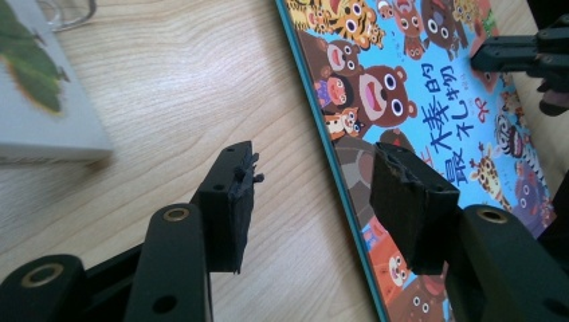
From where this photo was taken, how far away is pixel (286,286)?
16.5 centimeters
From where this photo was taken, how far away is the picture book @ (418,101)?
21.4 centimeters
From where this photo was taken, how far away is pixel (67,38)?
13.1 centimeters
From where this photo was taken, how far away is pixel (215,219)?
7.8 centimeters
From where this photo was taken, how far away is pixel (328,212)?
18.6 centimeters
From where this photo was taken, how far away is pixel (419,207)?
7.7 centimeters
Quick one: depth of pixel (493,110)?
26.9 centimeters
